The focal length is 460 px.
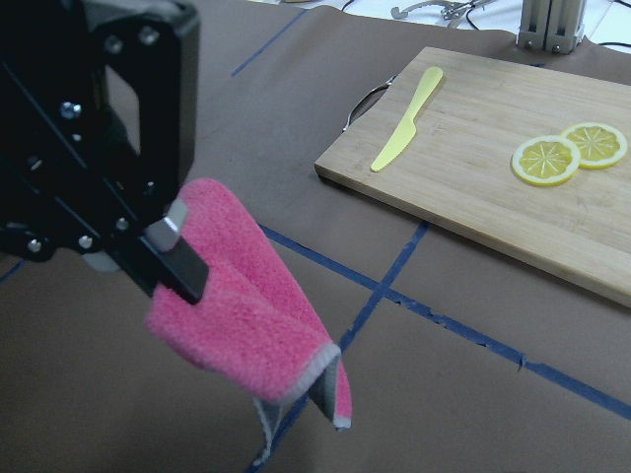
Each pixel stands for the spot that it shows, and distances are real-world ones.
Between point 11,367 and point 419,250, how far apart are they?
1.374 feet

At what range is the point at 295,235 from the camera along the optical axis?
471 mm

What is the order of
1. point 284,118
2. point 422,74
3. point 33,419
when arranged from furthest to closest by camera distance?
point 284,118, point 422,74, point 33,419

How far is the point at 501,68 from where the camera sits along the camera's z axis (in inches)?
20.91

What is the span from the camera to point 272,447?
13.60 inches

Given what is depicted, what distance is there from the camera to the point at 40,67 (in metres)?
0.129

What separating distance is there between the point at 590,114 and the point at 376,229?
243mm

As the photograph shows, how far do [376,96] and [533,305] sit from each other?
0.330m

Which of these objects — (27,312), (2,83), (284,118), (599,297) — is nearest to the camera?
(2,83)

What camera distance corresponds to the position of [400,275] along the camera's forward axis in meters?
0.412

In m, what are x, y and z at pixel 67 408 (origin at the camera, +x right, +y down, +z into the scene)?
(-0.225, 0.157, 0.410)

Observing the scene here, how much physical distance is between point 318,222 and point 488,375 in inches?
8.62

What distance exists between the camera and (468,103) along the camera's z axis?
506 millimetres

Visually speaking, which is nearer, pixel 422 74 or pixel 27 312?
pixel 27 312

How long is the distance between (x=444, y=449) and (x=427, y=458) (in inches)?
0.52

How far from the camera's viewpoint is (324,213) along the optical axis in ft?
1.576

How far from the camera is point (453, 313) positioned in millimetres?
378

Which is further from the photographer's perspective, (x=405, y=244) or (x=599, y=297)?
(x=405, y=244)

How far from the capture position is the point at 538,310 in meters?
0.362

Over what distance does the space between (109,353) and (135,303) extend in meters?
0.055

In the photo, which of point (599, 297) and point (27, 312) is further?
point (27, 312)

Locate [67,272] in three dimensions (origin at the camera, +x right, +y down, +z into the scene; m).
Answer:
(-0.283, 0.043, 0.517)

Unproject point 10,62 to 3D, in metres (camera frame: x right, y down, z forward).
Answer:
(-0.085, -0.048, 0.126)
